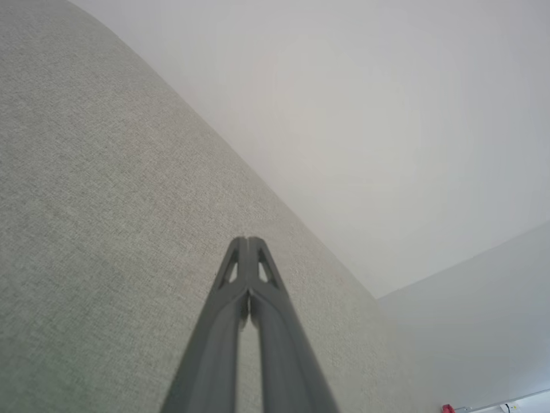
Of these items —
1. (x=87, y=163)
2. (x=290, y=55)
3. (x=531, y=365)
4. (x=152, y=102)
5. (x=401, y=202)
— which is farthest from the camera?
(x=531, y=365)

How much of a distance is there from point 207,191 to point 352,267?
2.035 ft

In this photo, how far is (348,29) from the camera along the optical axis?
20.93 inches

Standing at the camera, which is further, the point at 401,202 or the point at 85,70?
the point at 401,202

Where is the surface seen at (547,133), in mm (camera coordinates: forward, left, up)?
(598, -561, 151)

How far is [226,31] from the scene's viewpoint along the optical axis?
0.54 metres

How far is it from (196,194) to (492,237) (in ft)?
2.59

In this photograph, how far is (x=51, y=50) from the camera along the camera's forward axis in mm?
256

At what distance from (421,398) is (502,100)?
0.58m

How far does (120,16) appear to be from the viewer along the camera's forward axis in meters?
0.53

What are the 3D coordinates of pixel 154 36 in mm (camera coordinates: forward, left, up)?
(548, 241, 340)

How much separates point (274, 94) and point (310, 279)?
40.3cm

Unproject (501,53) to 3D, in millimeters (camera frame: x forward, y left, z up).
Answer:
(534, -415, 282)

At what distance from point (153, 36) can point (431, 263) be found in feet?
2.87

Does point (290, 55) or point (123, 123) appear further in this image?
point (290, 55)

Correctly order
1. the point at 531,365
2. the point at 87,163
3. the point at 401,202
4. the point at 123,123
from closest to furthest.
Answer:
the point at 87,163, the point at 123,123, the point at 401,202, the point at 531,365

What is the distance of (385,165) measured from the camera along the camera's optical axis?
0.66 m

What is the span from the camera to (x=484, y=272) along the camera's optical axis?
0.80m

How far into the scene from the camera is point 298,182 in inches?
27.30

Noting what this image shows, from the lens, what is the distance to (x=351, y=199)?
27.86 inches

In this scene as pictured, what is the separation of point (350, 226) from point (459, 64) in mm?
405

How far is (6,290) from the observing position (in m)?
0.12
